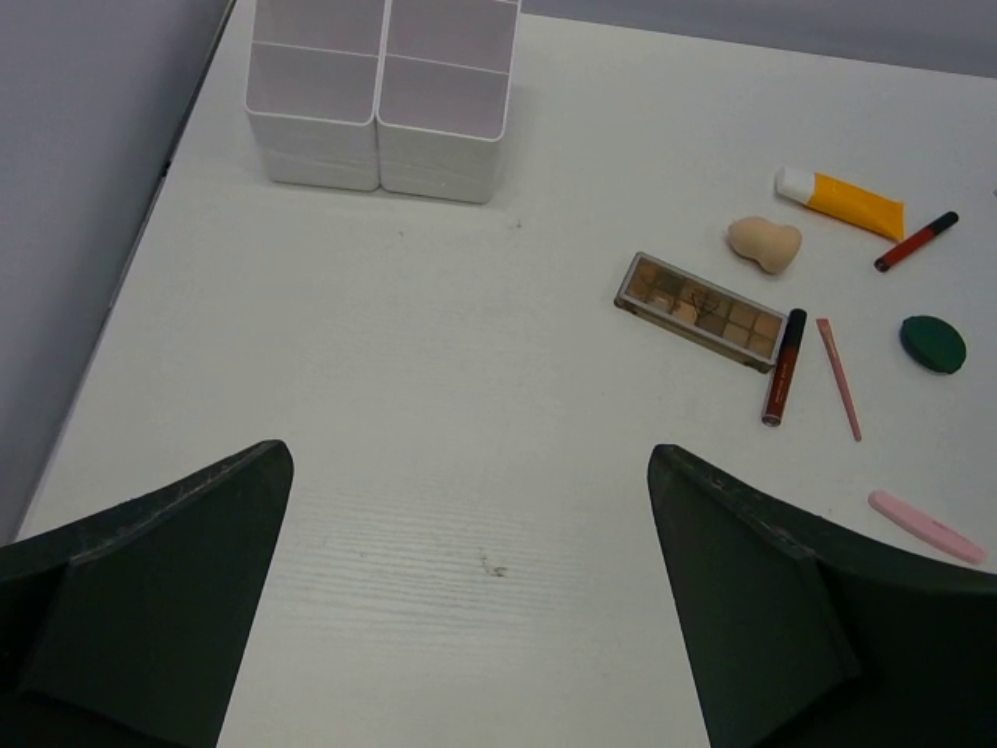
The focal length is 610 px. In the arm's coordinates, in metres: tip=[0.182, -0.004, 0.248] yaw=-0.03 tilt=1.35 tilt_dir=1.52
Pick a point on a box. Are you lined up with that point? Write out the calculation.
Box: pixel (388, 94)
Spot straight below the gripper: (445, 593)
Error right in the image: about -0.060 m
Error up in the image: about 0.342 m
Image right, in the arm's axes = (cos(yaw), sin(yaw)) = (cos(-0.03), sin(-0.03)) = (1.000, -0.030)
Image up, in the arm's axes = (-sin(yaw), cos(yaw)) = (0.030, 1.000)
Move = error right * image right + error up * image up = -0.060 * (1.000, -0.030) + 0.342 * (0.030, 1.000) = (-0.050, 0.344) m
Goal = tip + move = (0.182, -0.004) + (-0.050, 0.344) = (0.132, 0.340) m
Length of the move = sqrt((-0.050)^2 + 0.344^2) = 0.348 m
Lined up (within 0.02 m)? 0.348 >= 0.02, so no
